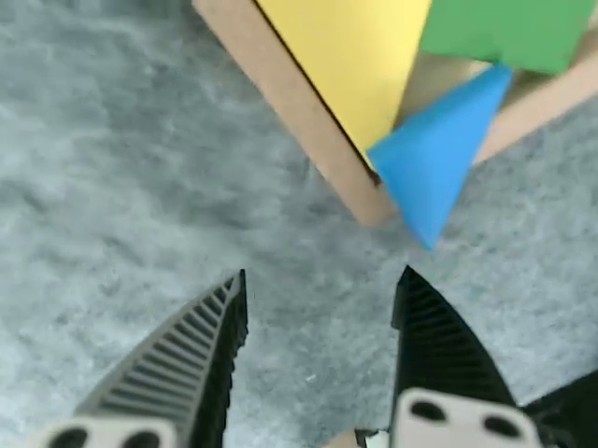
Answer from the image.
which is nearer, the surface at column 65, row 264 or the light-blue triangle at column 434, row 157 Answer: the light-blue triangle at column 434, row 157
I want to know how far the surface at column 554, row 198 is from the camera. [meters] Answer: roughly 0.129 m
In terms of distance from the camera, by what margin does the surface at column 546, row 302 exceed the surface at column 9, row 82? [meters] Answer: roughly 0.059 m
